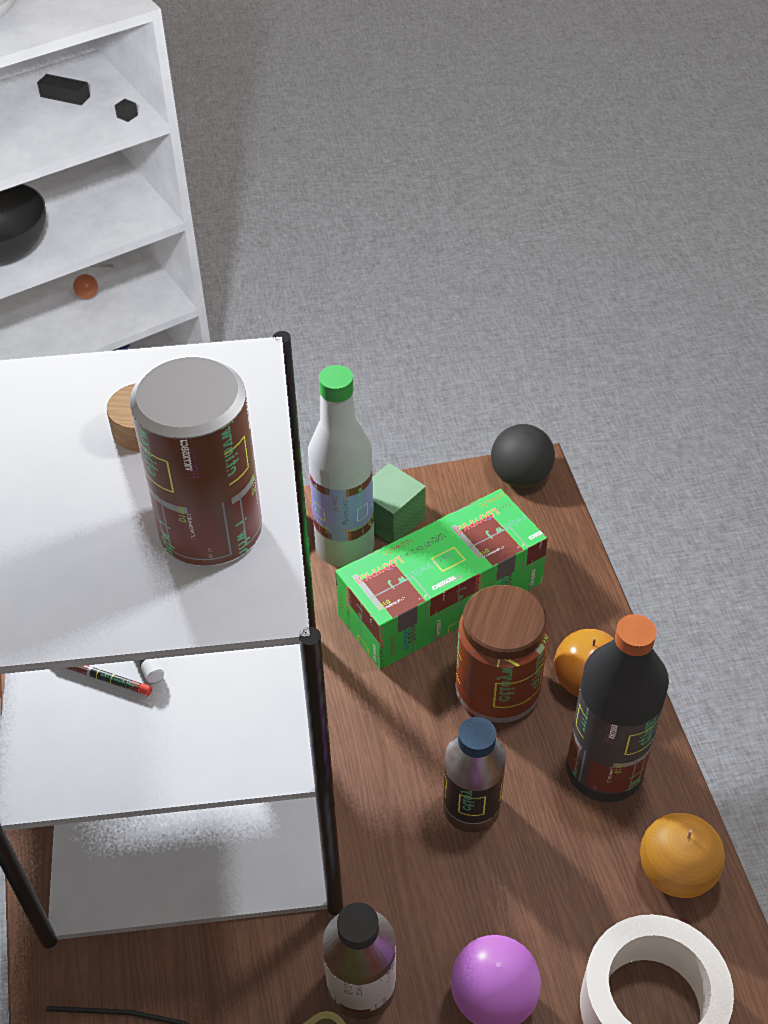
Query: Need depth of the bottle at (x=360, y=961) from the camera. Measure in m. Digits only.
Result: 0.93
Query: is pixel (x=540, y=587) further away than 2 metres from cam
Result: no
Query: How far apart, point to point, are the bottle at (x=360, y=961) and the box at (x=437, y=576)? Measure in m. Digits only.
Result: 0.38
Query: Compare the depth of the box at (x=437, y=576) and pixel (x=468, y=249). Which is farther?
Result: pixel (x=468, y=249)
Query: Looking at this photo, what's the depth of pixel (x=390, y=75)? Measure in m. Digits only.
Result: 3.06
Query: Camera-wise, the cube at (x=396, y=503) or pixel (x=60, y=833), which is closer?
Result: pixel (x=60, y=833)
